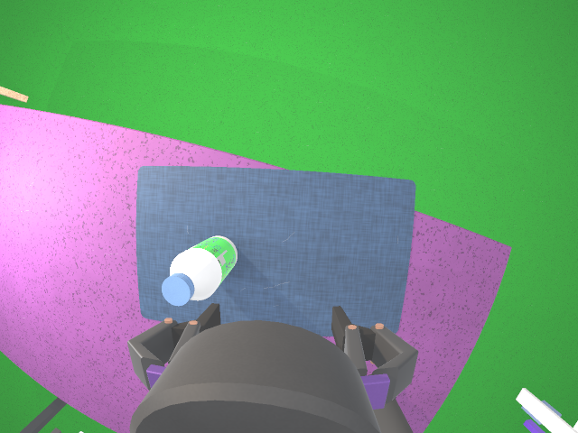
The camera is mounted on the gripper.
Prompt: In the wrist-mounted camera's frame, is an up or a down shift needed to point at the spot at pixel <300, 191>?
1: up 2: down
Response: 1

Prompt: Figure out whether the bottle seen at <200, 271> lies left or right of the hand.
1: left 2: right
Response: 1

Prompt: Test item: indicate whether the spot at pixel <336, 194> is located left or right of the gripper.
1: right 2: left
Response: 1

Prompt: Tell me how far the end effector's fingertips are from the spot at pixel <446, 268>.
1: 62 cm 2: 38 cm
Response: 2

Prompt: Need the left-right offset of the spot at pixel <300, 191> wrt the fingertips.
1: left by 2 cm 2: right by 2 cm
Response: 2

